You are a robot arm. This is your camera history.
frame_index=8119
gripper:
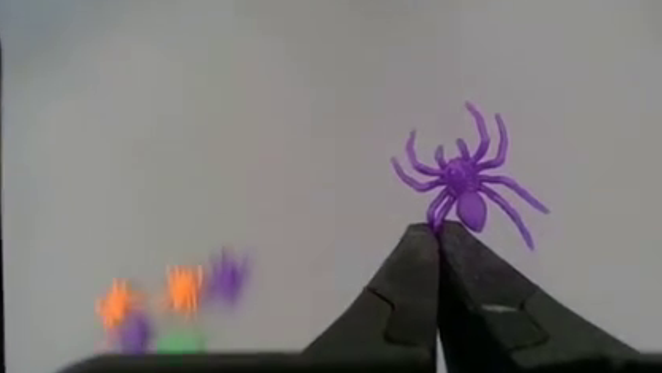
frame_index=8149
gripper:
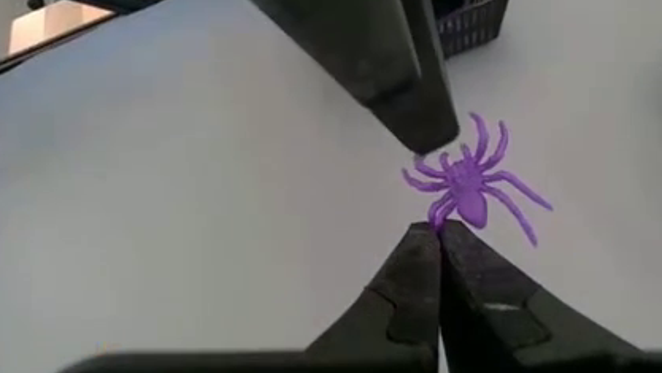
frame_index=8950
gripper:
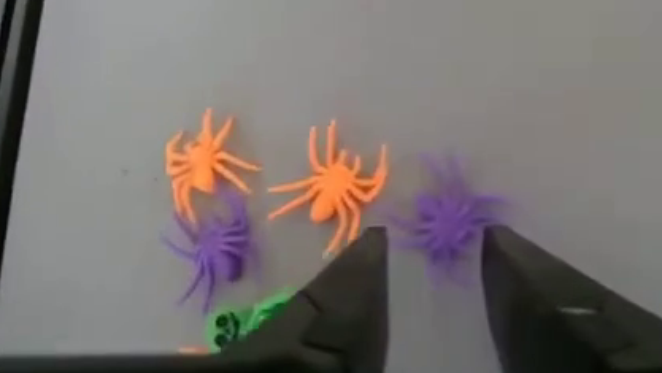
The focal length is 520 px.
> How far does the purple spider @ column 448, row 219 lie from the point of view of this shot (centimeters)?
Roughly 12.7 cm from the viewpoint.
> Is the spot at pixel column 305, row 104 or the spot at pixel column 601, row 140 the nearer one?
the spot at pixel column 601, row 140
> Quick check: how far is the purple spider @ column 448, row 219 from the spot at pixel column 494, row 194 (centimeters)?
Straight line: 1.3 cm.
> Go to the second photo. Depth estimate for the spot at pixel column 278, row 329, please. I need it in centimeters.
I'd say 33.1 cm.
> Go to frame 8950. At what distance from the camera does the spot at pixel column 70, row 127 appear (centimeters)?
Looks like 18.7 cm.
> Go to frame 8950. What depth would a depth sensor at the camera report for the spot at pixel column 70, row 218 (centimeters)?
Maybe 17.7 cm.
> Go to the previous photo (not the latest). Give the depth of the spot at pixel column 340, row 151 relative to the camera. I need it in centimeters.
Around 40.0 cm.
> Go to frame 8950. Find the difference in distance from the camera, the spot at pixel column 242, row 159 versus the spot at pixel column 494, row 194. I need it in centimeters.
The spot at pixel column 242, row 159 sits 3.1 cm further back.
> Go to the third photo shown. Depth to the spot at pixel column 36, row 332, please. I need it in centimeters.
Close to 17.1 cm.
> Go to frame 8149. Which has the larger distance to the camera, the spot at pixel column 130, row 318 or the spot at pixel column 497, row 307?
The more distant is the spot at pixel column 130, row 318.
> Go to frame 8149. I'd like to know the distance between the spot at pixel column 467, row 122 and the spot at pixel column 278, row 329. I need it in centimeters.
20.1 cm
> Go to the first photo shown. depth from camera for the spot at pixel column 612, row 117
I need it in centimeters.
About 25.7 cm.
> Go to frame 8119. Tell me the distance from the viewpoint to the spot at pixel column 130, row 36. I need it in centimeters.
43.0 cm, roughly.
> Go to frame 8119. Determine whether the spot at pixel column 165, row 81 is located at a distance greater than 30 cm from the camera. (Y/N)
Y
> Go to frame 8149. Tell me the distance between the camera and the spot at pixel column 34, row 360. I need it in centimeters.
Approximately 36.6 cm.
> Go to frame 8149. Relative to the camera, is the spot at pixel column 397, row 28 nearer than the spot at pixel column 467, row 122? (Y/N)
Y
